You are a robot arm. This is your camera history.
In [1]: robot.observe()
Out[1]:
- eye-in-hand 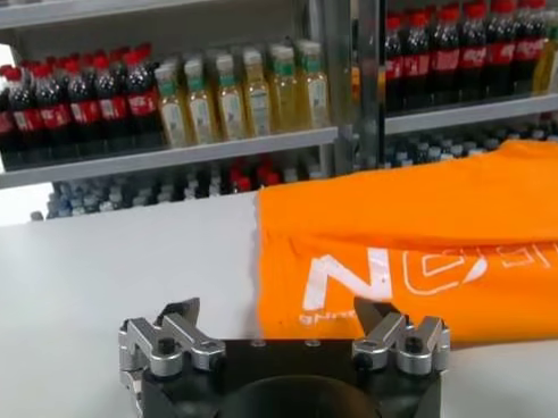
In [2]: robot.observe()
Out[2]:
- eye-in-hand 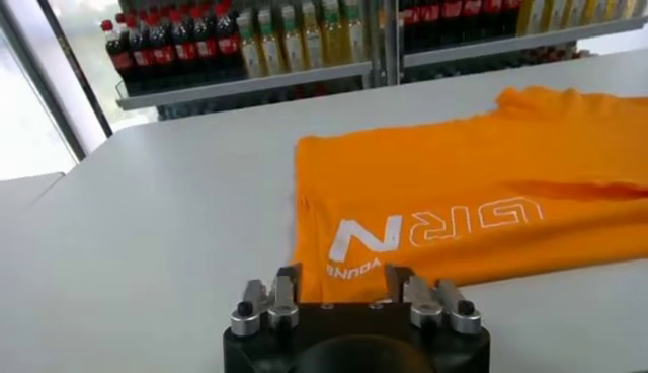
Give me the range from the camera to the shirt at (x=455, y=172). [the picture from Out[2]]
The shirt at (x=455, y=172) has a depth from the camera of 40.0 cm.
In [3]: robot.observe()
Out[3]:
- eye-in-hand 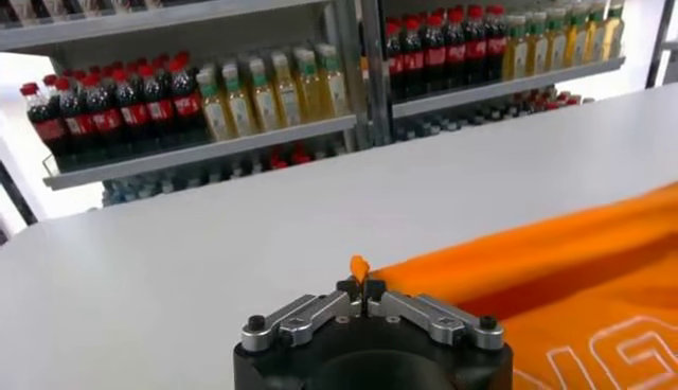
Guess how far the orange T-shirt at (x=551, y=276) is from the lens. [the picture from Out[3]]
The camera is separated from the orange T-shirt at (x=551, y=276) by 26.0 cm.
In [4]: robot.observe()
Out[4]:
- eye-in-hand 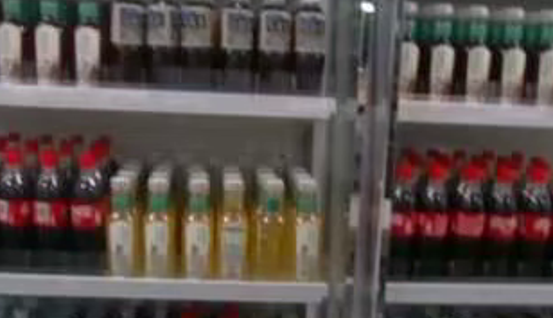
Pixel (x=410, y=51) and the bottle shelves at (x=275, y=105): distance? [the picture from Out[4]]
Straight-line distance, pixel (x=410, y=51) to the bottle shelves at (x=275, y=105): 28.9 cm.
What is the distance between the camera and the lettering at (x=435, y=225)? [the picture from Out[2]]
The camera is separated from the lettering at (x=435, y=225) by 31.5 cm.
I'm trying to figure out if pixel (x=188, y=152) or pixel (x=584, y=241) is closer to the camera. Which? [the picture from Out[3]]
Between pixel (x=584, y=241) and pixel (x=188, y=152), the nearer to the camera turns out to be pixel (x=584, y=241).
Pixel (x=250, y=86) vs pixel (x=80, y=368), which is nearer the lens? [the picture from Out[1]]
The nearer to the camera, of pixel (x=250, y=86) and pixel (x=80, y=368), is pixel (x=80, y=368).
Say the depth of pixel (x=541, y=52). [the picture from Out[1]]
The range from the camera to pixel (x=541, y=52) is 98.2 cm.
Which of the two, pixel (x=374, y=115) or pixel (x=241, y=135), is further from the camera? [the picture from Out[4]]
Of pixel (x=374, y=115) and pixel (x=241, y=135), the more distant from the viewpoint is pixel (x=241, y=135).
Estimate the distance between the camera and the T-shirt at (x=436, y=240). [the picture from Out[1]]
The camera's distance to the T-shirt at (x=436, y=240) comes out to 31.0 cm.
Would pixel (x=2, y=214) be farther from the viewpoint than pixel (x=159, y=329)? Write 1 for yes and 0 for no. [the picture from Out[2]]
1
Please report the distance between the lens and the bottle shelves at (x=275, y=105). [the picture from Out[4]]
The bottle shelves at (x=275, y=105) appear at a camera distance of 112.8 cm.
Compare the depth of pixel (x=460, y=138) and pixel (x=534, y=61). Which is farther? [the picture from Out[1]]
Of pixel (x=460, y=138) and pixel (x=534, y=61), the one farther from the camera is pixel (x=460, y=138).
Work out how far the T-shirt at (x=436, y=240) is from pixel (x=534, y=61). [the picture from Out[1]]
From the T-shirt at (x=436, y=240) to pixel (x=534, y=61) it is 93.8 cm.
